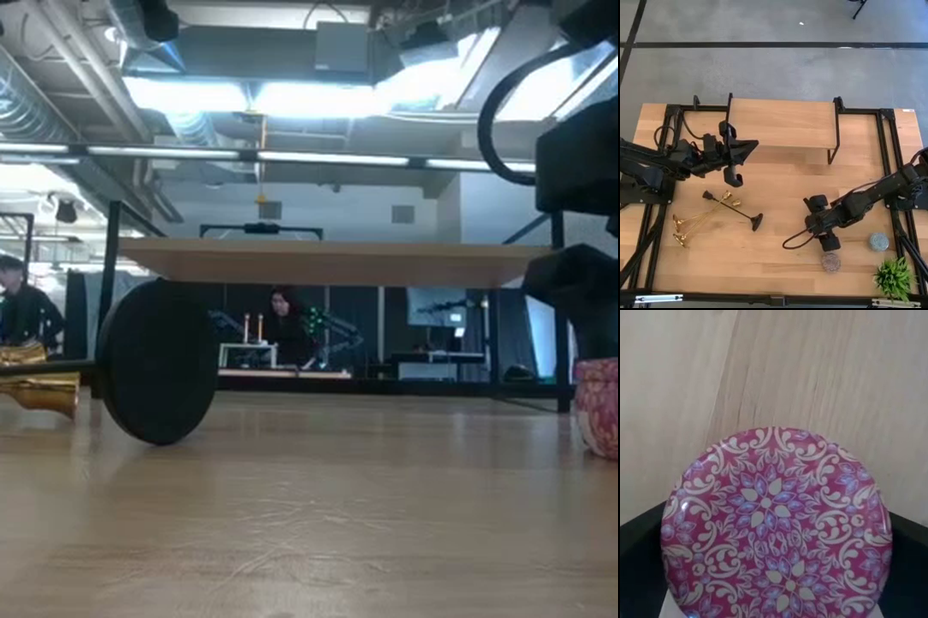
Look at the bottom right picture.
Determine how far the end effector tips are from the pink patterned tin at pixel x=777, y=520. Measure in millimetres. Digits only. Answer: 34
